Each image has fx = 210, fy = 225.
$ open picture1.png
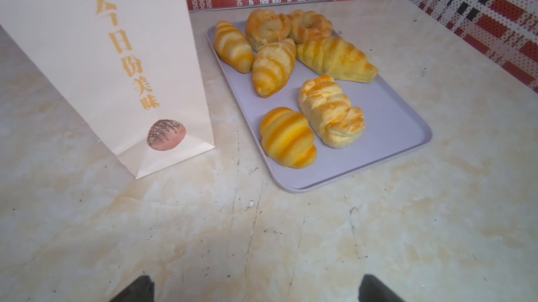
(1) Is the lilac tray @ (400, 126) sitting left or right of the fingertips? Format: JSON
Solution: {"result": "right"}
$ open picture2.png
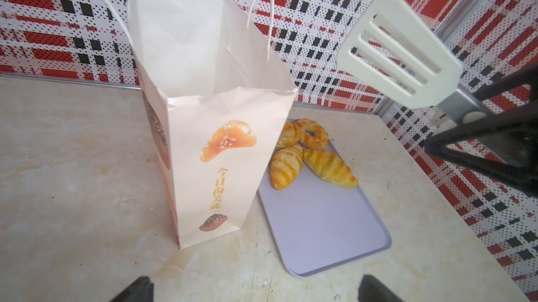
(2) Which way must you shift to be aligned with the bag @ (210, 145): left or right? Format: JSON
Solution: {"result": "left"}
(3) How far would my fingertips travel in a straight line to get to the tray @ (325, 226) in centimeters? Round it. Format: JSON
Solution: {"result_cm": 38}
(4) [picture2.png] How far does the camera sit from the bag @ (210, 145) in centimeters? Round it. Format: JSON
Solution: {"result_cm": 19}
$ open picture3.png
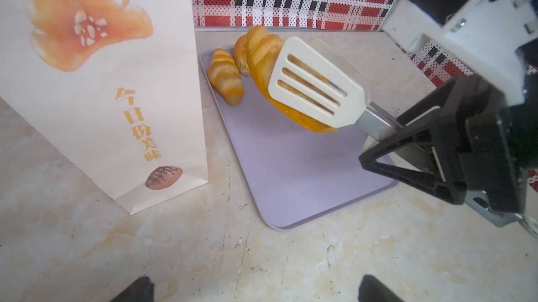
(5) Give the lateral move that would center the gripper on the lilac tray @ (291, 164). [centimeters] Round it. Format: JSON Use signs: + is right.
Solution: {"right_cm": 6}
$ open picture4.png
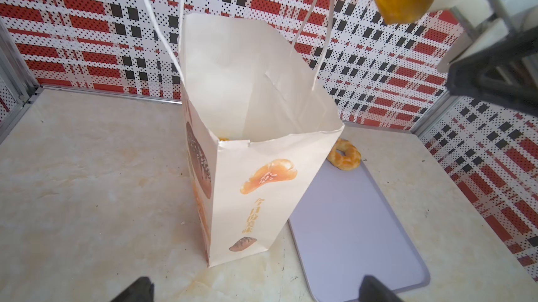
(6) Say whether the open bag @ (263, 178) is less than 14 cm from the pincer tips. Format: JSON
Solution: {"result": true}
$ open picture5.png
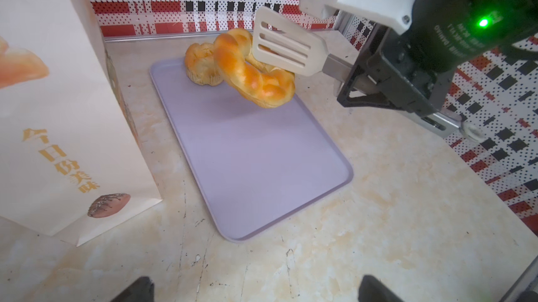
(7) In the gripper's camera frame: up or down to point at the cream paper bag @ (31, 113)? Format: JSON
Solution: {"result": "up"}
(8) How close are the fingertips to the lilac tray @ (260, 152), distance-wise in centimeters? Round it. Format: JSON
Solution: {"result_cm": 29}
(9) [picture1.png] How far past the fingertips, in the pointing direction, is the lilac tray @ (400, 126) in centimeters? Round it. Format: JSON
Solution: {"result_cm": 27}
